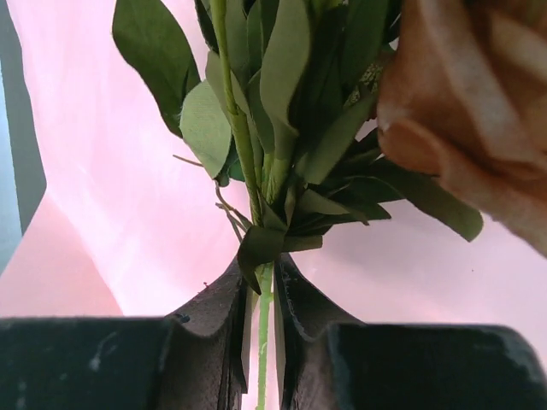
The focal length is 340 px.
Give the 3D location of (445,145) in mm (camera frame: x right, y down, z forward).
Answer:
(37, -13, 72)

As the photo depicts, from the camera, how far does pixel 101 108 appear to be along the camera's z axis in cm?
24.8

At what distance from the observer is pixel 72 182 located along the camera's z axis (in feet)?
1.030

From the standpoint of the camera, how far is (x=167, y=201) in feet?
0.787

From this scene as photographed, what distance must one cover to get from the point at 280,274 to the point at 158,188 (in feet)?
0.536

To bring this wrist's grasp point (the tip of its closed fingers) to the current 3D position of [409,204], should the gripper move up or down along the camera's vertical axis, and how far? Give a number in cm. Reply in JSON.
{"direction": "up", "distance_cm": 2.2}

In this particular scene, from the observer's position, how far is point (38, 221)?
1.112ft

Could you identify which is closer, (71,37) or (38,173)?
(71,37)

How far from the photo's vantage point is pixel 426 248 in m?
0.147

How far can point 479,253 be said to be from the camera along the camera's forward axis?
13.6cm

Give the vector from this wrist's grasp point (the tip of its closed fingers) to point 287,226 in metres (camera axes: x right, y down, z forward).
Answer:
(0.009, -0.014, -0.033)

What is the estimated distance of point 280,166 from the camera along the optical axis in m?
0.104

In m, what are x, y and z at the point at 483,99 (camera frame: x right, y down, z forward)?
(0.041, -0.021, 0.064)

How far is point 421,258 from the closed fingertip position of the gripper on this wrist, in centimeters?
7.1

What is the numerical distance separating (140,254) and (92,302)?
10.0 centimetres

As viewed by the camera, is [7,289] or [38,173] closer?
[7,289]

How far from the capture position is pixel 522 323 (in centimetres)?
13.5

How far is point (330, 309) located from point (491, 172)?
4.6 centimetres

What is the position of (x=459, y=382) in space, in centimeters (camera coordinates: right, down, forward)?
(1.7, 1.6, 3.0)

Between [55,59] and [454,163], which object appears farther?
[55,59]

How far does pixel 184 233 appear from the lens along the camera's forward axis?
24.2cm

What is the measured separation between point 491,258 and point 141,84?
0.711ft

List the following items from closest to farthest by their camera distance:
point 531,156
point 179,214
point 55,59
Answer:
point 531,156 < point 179,214 < point 55,59

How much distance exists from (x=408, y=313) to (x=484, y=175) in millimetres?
112

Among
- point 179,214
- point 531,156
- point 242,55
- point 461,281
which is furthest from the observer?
point 179,214

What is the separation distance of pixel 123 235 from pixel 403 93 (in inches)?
10.86

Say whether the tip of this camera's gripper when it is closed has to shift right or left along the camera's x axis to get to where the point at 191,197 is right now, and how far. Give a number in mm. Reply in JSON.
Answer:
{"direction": "left", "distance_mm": 51}
